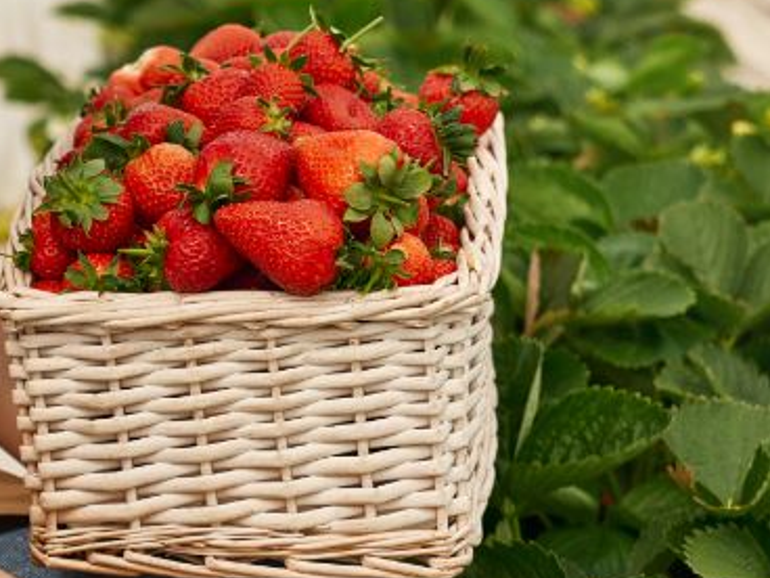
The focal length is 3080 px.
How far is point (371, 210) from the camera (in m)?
1.568
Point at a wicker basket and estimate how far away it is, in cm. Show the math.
Position in the image: (262, 419)
Endpoints: (26, 447), (496, 394)
Apparent size = √((496 − 26)² + (447 − 394)²) = 473 px
True size ≈ 24.0 cm
Distance = focal length × true size / apparent size = 3080 × 24.0 / 473 = 156.3 cm
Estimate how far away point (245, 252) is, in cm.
154.8
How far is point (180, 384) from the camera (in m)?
1.541
